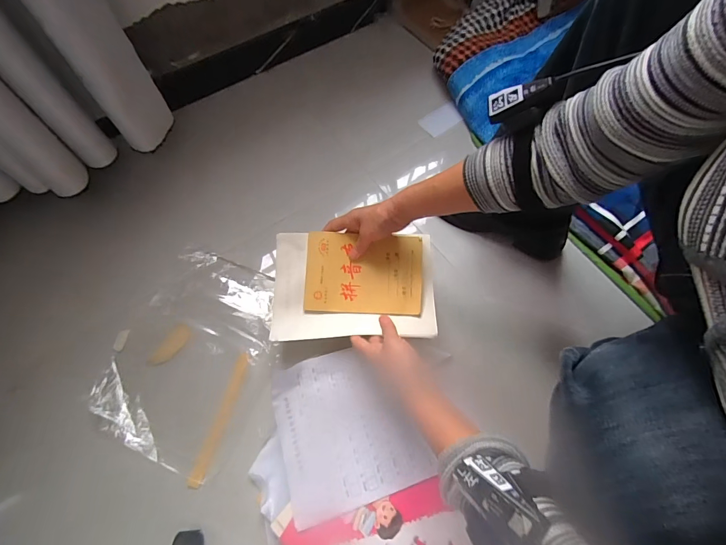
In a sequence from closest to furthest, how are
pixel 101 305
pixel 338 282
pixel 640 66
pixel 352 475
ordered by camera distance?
pixel 640 66, pixel 352 475, pixel 338 282, pixel 101 305

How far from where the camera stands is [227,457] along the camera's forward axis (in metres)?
0.55

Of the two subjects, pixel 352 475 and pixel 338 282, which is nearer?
pixel 352 475

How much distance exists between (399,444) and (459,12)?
104.4 centimetres

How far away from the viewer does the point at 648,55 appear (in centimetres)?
26.5

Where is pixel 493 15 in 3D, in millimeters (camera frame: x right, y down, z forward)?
(303, -595, 850)

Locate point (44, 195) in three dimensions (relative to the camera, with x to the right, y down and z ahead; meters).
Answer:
(-0.558, -0.134, 0.641)

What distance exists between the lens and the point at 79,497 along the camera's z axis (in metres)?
0.51

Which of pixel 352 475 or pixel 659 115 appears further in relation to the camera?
pixel 352 475

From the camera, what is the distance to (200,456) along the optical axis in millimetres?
544

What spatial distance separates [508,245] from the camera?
0.70 metres

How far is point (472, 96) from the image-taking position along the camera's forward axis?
0.80 meters

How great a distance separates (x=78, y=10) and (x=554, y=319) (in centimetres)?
87.7

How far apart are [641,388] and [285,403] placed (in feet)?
1.43

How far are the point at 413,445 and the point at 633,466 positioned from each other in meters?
0.34

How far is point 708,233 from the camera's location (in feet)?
0.80

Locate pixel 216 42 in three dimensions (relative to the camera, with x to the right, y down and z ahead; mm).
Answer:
(-328, -514, 819)

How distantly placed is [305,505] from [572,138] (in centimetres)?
51.9

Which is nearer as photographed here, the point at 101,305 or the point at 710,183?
the point at 710,183

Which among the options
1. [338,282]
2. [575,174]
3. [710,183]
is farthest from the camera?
[338,282]

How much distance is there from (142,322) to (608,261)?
83.6cm

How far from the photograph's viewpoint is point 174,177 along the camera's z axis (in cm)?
73.2

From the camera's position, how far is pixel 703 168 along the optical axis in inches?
10.16
